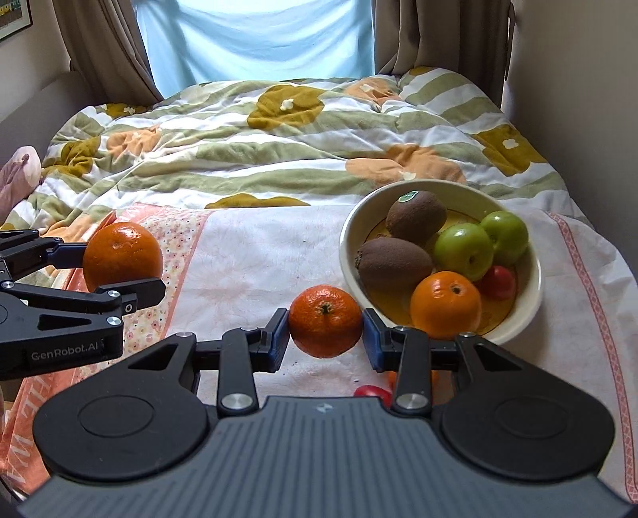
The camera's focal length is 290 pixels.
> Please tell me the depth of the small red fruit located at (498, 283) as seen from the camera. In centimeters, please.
about 22.9 cm
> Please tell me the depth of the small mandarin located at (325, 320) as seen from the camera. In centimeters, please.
about 12.6 cm
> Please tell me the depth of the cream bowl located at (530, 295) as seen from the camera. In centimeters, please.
about 21.9 cm
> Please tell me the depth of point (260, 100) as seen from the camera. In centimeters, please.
about 92.5 cm
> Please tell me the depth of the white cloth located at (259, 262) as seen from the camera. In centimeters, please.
about 30.2 cm
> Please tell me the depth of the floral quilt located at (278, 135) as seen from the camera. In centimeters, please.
about 82.3 cm
